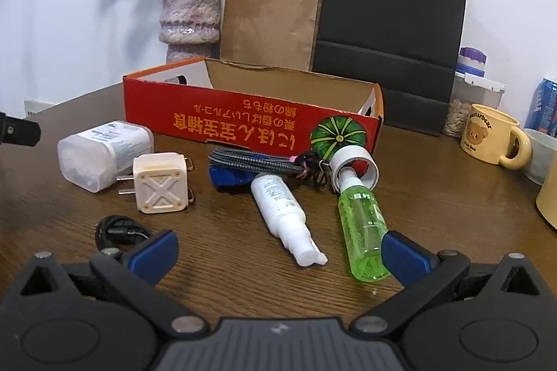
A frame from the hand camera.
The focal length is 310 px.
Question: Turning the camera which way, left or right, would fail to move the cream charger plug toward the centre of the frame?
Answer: right

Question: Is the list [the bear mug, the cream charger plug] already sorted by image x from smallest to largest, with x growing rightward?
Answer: no

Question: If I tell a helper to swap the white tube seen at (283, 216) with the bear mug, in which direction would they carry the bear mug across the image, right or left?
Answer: left

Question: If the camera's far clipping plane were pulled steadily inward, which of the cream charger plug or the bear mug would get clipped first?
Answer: the bear mug

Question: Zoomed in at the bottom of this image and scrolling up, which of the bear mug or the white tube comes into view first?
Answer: the white tube

